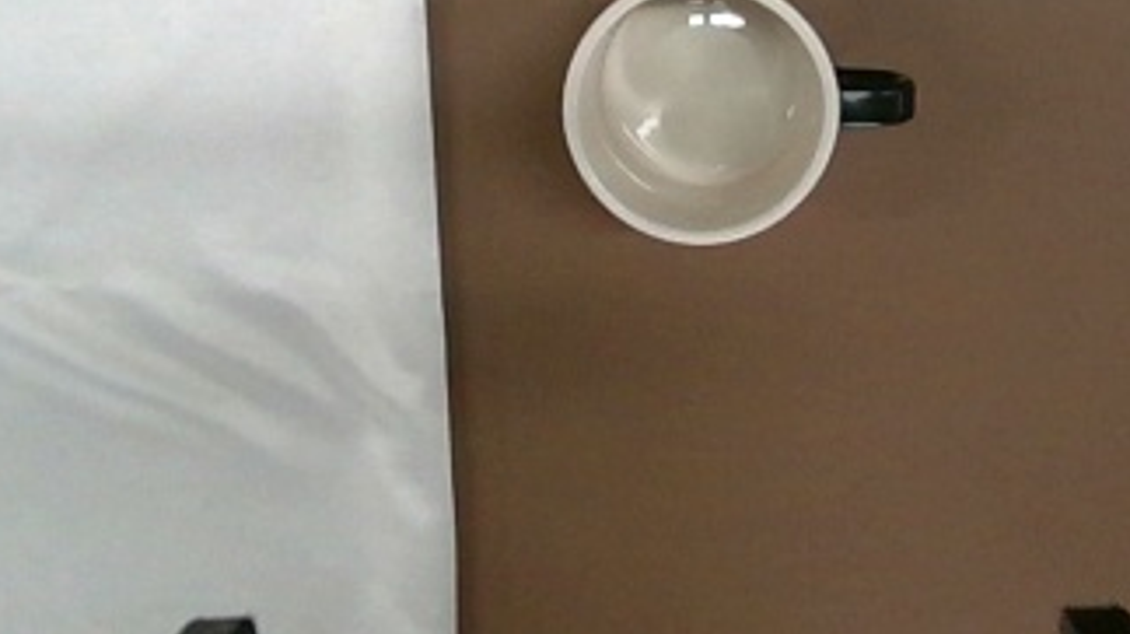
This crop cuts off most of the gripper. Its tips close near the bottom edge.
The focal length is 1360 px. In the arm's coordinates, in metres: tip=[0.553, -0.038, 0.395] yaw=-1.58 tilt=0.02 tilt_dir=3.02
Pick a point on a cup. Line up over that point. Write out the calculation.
Cup: at (711, 99)
Spot straight below the gripper: (719, 157)
Offset right in the image ≈ -0.003 m
Offset up in the image ≈ 0.024 m
Image right, in the arm's axes = (cos(yaw), sin(yaw)) = (cos(-1.58), sin(-1.58)) = (-0.009, -1.000)
Image up, in the arm's axes = (-sin(yaw), cos(yaw)) = (1.000, -0.009)
Move = offset right × image right + offset up × image up = -0.003 × (-0.009, -1.000) + 0.024 × (1.000, -0.009) = (0.024, 0.003) m
New position = tip + move = (0.553, -0.038) + (0.024, 0.003) = (0.577, -0.035) m
Distance to move = √(0.024² + 0.003²) = 0.024 m
Lined up already (within 0.02 m)? 0.024 ≥ 0.02, so no
